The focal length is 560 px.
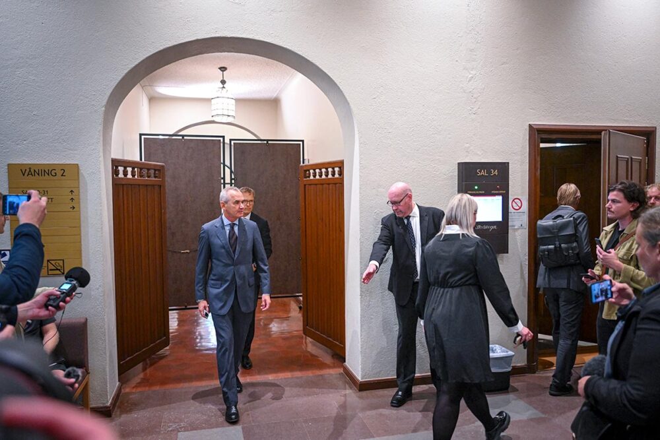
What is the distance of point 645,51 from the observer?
191 inches

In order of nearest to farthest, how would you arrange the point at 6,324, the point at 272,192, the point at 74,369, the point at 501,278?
the point at 74,369 < the point at 6,324 < the point at 501,278 < the point at 272,192

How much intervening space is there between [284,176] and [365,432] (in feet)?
17.2

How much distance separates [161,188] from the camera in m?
5.35

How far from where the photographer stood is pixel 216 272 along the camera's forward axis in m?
4.00

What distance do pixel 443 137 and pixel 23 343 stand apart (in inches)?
164

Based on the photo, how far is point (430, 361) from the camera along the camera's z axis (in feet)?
10.5

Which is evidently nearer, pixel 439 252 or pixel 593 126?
pixel 439 252

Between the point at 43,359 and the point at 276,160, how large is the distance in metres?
7.88

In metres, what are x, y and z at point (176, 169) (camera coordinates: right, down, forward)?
(-2.11, -0.70, 7.77)

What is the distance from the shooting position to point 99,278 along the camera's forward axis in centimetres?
396

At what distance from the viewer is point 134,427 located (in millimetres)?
3795

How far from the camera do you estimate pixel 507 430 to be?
3.66 meters

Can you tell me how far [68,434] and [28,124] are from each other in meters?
3.92

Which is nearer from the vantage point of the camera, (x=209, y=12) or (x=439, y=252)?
(x=439, y=252)

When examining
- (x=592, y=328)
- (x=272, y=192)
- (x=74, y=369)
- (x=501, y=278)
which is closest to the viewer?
(x=74, y=369)

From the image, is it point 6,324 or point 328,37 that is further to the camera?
point 328,37

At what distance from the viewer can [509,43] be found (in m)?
4.55

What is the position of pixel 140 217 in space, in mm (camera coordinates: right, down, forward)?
(-1662, -23, 4938)

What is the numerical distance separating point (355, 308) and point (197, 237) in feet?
13.1

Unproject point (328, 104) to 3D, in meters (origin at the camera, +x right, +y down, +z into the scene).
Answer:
(-0.02, -1.44, 7.02)

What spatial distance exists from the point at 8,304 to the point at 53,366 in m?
1.67

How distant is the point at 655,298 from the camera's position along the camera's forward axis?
1702mm
